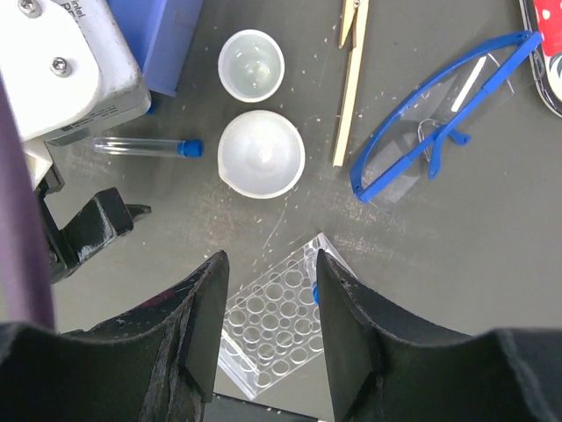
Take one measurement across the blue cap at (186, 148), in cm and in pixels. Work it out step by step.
Real size ≈ 2.0 cm
Edge pixels: (177, 148), (203, 148)
Size in pixels = 203 − 177 = 26 px
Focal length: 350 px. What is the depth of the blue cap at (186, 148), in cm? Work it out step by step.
Depth = focal length × real size ÷ size in pixels = 350 × 2.0 ÷ 26 = 26.9 cm
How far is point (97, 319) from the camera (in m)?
0.32
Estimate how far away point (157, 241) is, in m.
0.30
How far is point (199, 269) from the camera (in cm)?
12.1
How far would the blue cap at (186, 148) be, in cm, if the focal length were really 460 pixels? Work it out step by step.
Depth = focal length × real size ÷ size in pixels = 460 × 2.0 ÷ 26 = 35.4 cm
